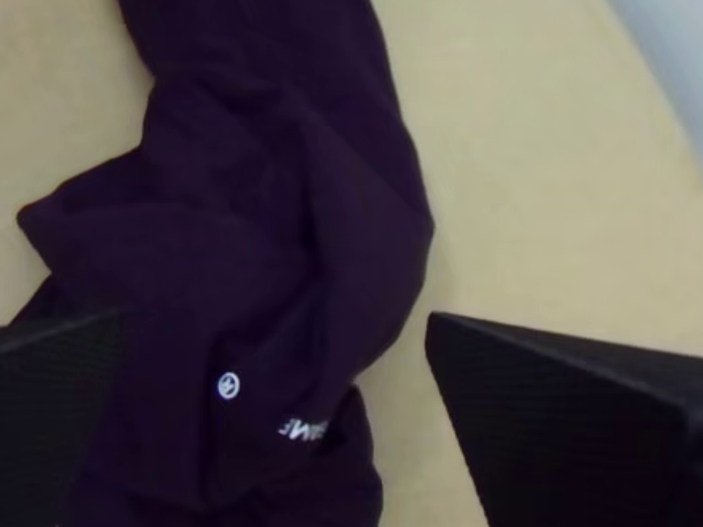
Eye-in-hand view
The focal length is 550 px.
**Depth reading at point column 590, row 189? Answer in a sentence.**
Point column 590, row 189 is at a depth of 378mm.

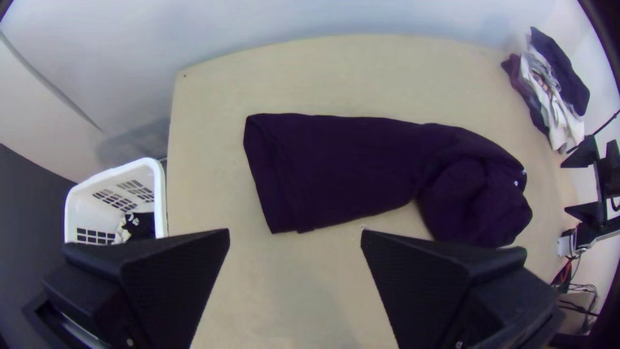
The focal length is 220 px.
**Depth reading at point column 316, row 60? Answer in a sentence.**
Point column 316, row 60 is at a depth of 425mm.

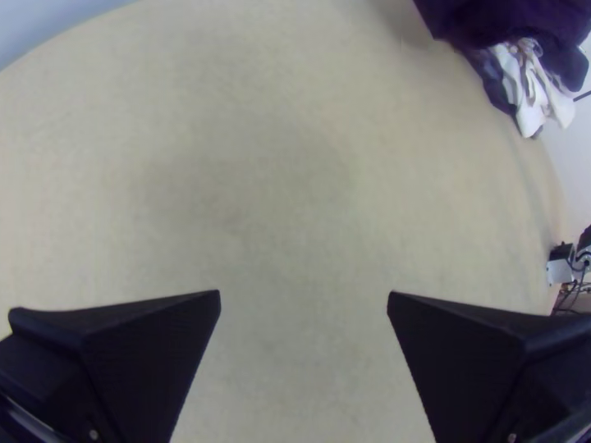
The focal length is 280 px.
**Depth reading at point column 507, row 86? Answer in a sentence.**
Point column 507, row 86 is at a depth of 407mm.

